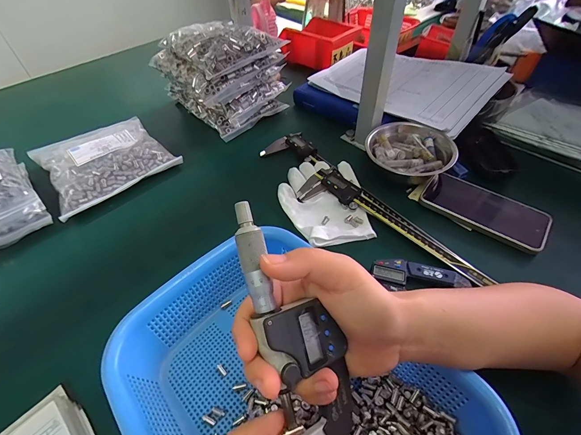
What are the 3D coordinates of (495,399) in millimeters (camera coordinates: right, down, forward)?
(145, 128, 208)

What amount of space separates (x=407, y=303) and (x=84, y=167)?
0.50 metres

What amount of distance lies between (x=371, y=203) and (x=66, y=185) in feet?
1.48

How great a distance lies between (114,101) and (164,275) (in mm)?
536

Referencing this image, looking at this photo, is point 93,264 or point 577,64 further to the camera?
point 577,64

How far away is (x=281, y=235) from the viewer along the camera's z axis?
1.040 feet

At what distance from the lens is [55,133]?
26.43 inches

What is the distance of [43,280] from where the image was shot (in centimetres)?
39.1

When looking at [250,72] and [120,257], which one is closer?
[120,257]

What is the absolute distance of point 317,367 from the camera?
17.6 centimetres

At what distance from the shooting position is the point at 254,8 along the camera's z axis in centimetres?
60.7

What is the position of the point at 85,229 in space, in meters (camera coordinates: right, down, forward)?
(-0.302, 0.018, 0.441)

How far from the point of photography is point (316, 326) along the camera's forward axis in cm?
18.5

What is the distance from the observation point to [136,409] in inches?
8.79

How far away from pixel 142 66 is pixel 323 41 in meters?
0.42

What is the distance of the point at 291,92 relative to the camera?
61.0 cm

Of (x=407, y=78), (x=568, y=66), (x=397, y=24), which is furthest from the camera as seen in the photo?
(x=407, y=78)

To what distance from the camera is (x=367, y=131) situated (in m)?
0.50

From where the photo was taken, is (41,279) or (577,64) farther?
(577,64)

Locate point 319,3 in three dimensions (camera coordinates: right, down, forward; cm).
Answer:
(7.5, -54.7, 76.7)

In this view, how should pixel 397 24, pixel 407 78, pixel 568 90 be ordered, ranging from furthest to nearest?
pixel 407 78 > pixel 568 90 > pixel 397 24

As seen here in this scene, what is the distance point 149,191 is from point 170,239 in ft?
0.38

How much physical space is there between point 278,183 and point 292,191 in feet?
0.09
